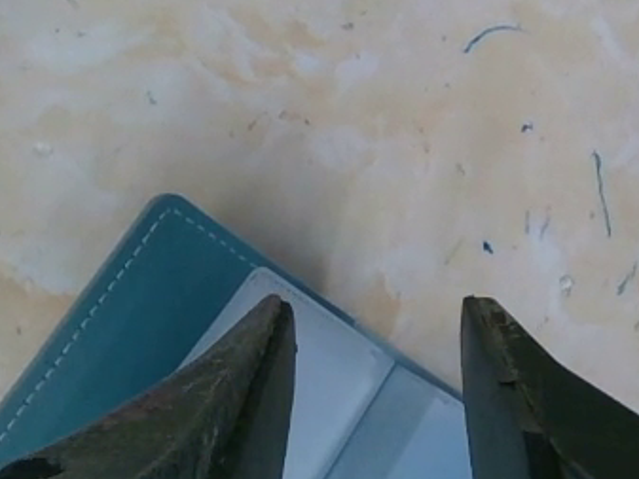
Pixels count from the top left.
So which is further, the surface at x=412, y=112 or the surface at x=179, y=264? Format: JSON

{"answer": "surface at x=412, y=112"}

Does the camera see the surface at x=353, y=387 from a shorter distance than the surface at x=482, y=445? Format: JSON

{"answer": false}

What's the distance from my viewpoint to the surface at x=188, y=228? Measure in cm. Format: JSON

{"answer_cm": 17.6}

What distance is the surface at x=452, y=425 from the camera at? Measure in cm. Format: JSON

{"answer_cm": 19.9}

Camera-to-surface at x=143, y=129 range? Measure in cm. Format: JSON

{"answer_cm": 20.2}

